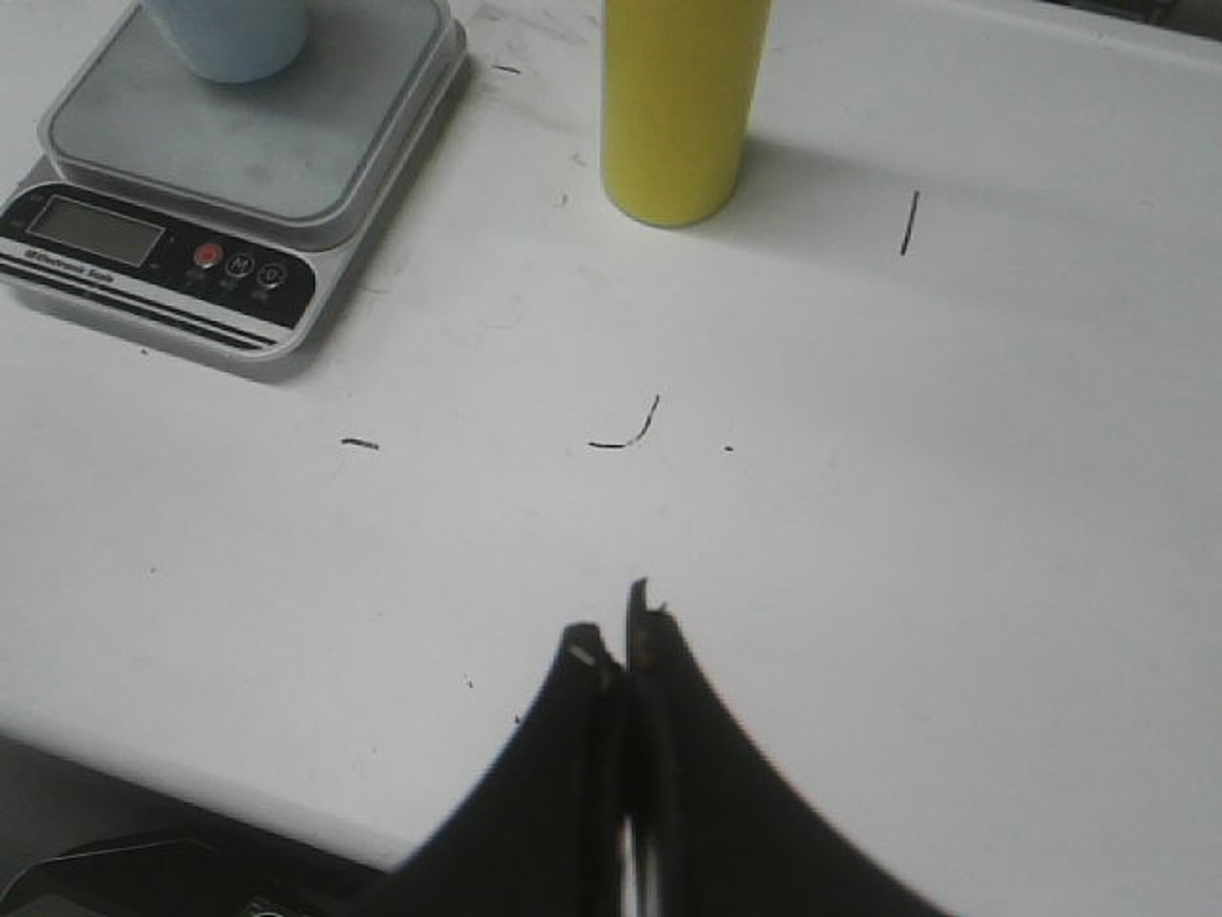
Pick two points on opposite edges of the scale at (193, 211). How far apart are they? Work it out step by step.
Physical span ~ 14.9 cm
Edge pixels: (86, 64), (375, 224)
Apparent span = sqrt((375 - 86)**2 + (224 - 64)**2) = 330 px
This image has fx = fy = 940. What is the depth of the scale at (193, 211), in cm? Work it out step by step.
Distance from the camera = focal length * physical span / apparent span = 940 * 14.9 / 330 = 42.4 cm
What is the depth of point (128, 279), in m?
0.39
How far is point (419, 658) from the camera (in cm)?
33.9
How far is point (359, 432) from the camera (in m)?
0.38
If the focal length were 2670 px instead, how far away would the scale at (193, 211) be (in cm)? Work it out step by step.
Distance from the camera = focal length * physical span / apparent span = 2670 * 14.9 / 330 = 120.6 cm
